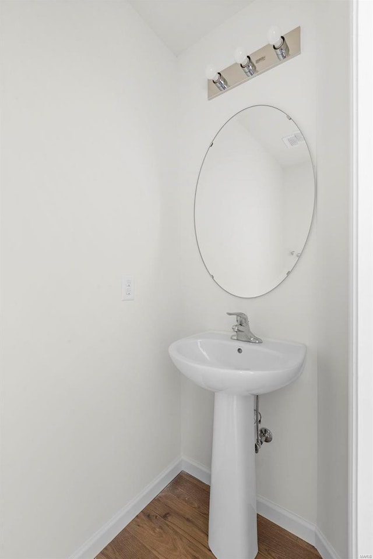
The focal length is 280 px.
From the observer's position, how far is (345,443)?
3.33ft

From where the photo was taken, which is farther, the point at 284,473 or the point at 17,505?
the point at 284,473

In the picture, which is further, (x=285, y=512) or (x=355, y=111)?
(x=285, y=512)

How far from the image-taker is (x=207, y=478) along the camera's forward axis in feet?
5.18

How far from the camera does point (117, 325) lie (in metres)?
1.31

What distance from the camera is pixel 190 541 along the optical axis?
1238 mm

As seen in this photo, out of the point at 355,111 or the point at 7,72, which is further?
the point at 7,72

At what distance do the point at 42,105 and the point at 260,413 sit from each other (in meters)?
1.62

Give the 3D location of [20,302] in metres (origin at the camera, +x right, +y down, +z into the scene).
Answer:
(-0.57, 0.08, 0.95)

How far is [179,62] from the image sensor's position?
5.59 ft

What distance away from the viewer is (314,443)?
123 centimetres

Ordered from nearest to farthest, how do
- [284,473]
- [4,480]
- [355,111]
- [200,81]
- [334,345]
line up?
[355,111] < [4,480] < [334,345] < [284,473] < [200,81]

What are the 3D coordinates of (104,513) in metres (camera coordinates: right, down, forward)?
(-0.37, 1.04, 1.23)

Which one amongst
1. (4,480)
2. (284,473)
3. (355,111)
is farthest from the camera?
(284,473)

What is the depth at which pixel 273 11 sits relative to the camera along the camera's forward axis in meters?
1.32

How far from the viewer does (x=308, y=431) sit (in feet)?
4.09

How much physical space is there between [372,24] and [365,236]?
0.45 m

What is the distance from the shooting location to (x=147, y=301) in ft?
4.89

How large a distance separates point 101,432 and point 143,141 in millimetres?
1432

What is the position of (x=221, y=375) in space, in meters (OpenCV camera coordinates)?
(0.12, 0.34, 0.99)

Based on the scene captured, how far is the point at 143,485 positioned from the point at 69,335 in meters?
0.94

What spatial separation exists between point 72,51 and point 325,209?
122cm

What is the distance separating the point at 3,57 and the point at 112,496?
177 centimetres
